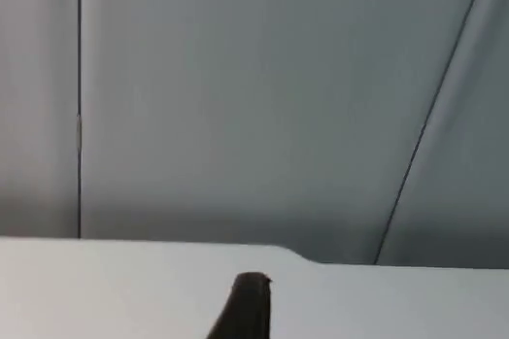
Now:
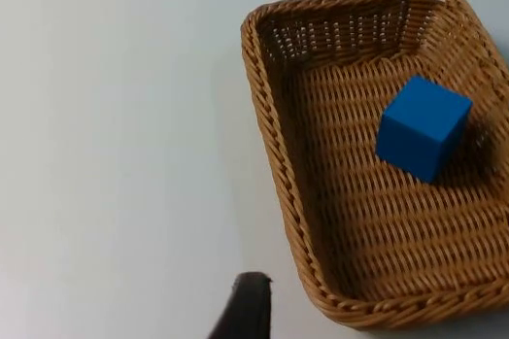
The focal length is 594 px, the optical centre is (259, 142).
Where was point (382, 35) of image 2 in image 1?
out of view
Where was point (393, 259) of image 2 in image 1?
out of view
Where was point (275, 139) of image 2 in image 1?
out of view
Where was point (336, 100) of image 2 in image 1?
out of view
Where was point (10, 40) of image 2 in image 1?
out of view
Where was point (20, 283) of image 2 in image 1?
out of view
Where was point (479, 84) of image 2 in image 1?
out of view
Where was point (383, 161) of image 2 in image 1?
out of view
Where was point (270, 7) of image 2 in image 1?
out of view
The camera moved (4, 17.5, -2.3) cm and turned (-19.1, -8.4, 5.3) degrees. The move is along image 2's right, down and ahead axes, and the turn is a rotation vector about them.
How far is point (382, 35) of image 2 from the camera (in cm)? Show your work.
Match in image 1: out of view, so can't triangulate
Estimated depth ~ 55.2 cm
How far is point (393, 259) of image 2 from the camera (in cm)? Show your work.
Match in image 1: out of view, so can't triangulate
Estimated depth ~ 43.4 cm
